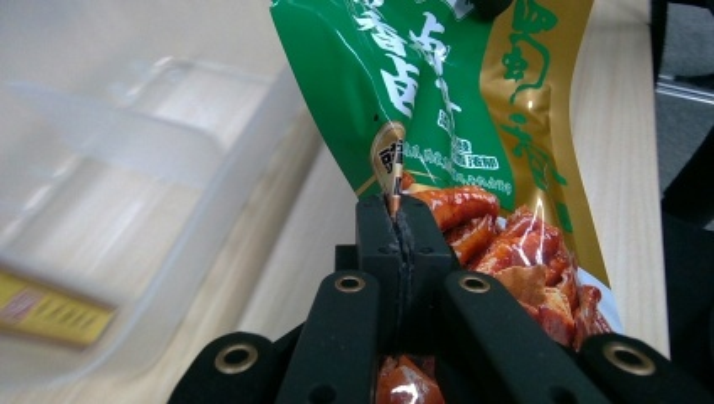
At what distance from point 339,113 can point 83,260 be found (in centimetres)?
18.7

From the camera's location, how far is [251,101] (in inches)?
10.59

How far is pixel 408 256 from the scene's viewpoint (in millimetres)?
82

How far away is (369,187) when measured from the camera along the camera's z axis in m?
0.13

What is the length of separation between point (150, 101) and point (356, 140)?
22.1 centimetres

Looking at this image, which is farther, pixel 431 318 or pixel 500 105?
pixel 500 105

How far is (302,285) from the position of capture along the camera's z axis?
0.20m

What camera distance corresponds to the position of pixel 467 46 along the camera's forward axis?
5.99 inches

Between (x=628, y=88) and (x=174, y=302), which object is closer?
(x=174, y=302)

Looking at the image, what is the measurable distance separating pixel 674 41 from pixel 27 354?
1.70 meters

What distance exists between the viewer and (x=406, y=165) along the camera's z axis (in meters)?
0.12

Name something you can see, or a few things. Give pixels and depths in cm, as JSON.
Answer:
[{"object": "bag", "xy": [436, 83], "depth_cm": 13.8}]

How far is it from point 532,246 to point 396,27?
0.09 metres

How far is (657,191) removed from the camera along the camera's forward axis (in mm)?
221

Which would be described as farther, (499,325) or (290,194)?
(290,194)

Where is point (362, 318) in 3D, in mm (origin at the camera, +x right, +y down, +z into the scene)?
(1, 20, 61)

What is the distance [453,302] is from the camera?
2.64 inches

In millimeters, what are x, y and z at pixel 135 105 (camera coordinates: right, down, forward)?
(-165, -72, 270)
